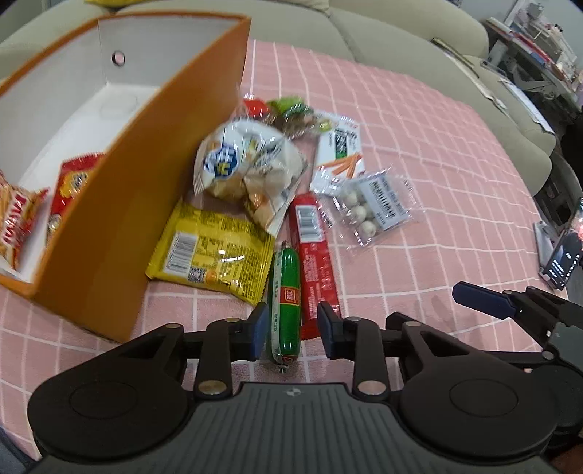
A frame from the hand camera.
[request] What distance is point column 447, row 138 from the camera at? (Unit: inches)
[reply] About 15.3 inches
[request] How much more distant from the viewpoint is point column 438, row 125 than point column 159, row 58? (Unit: inches)
[reply] About 6.3 inches
[request] How much distance separates the camera from point column 111, row 152? (Unit: inches)
[reply] About 3.6 inches
